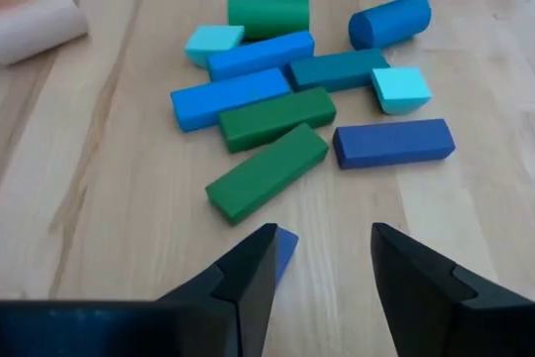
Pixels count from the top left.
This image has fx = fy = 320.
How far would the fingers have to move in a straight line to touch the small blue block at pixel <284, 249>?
About 6.5 centimetres.
